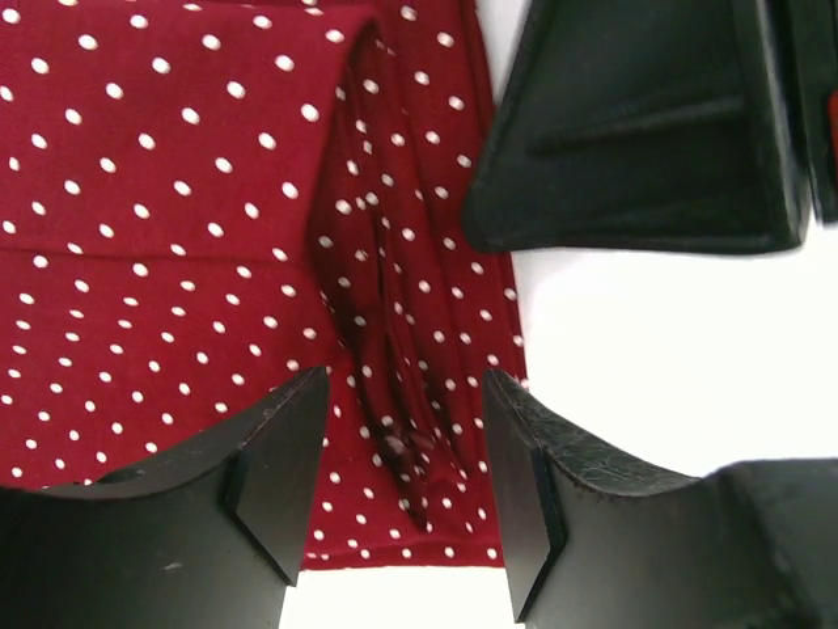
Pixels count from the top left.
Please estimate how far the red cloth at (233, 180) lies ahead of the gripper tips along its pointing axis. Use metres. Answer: Close to 0.050 metres.
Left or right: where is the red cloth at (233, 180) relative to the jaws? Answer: Left, judging by the image.
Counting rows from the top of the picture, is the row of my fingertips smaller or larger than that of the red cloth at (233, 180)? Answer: The row number is larger for the fingertips.
